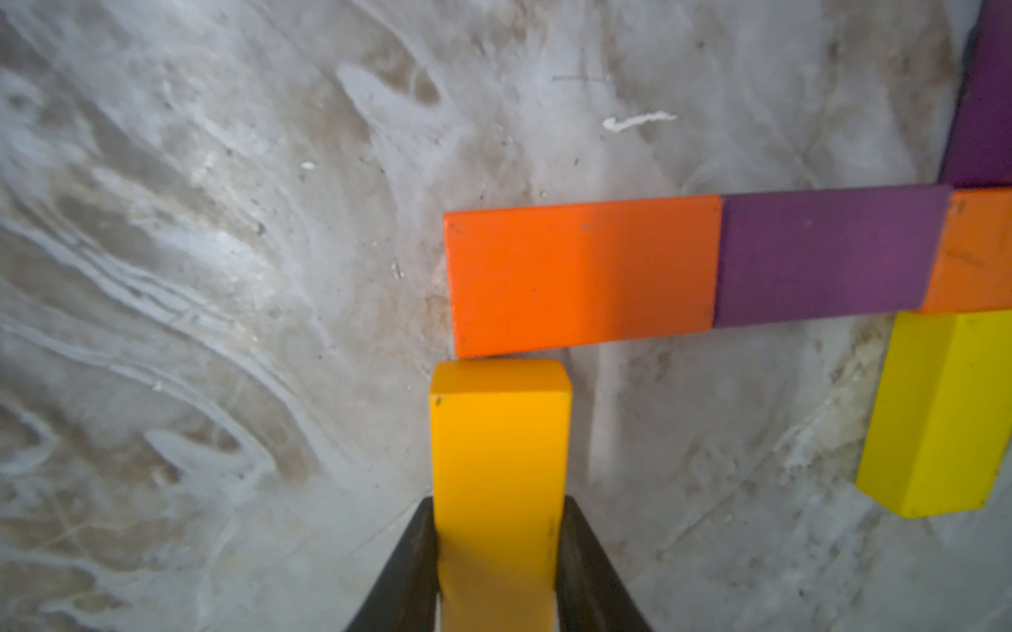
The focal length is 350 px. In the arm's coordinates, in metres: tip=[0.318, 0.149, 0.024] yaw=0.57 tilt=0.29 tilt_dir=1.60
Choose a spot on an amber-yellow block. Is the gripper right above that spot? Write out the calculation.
Amber-yellow block: pixel (498, 438)
Spot straight below the gripper: (501, 515)
Offset right in the picture ≈ -0.003 m
Offset up in the picture ≈ 0.029 m
Picture right, in the arm's axes = (cos(yaw), sin(yaw)) = (cos(0.57), sin(0.57)) = (0.842, 0.540)
Picture up, in the arm's axes = (-sin(yaw), cos(yaw)) = (-0.540, 0.842)
Move = offset right × picture right + offset up × picture up = -0.003 × (0.842, 0.540) + 0.029 × (-0.540, 0.842) = (-0.018, 0.023) m
Target = tip + move = (0.318, 0.149) + (-0.018, 0.023) = (0.300, 0.172) m
Distance to move = √((-0.018)² + 0.023²) = 0.029 m
Lined up (within 0.02 m)? 0.029 ≥ 0.02, so no
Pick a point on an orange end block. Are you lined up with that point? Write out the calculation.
Orange end block: pixel (583, 278)
Spot straight below the gripper: (501, 515)
Offset right in the picture ≈ 0.016 m
Offset up in the picture ≈ 0.060 m
Picture right, in the arm's axes = (cos(yaw), sin(yaw)) = (cos(0.57), sin(0.57)) = (0.842, 0.540)
Picture up, in the arm's axes = (-sin(yaw), cos(yaw)) = (-0.540, 0.842)
Move = offset right × picture right + offset up × picture up = 0.016 × (0.842, 0.540) + 0.060 × (-0.540, 0.842) = (-0.019, 0.059) m
Target = tip + move = (0.318, 0.149) + (-0.019, 0.059) = (0.299, 0.208) m
Distance to move = √((-0.019)² + 0.059²) = 0.062 m
Lined up (within 0.02 m)? 0.062 ≥ 0.02, so no
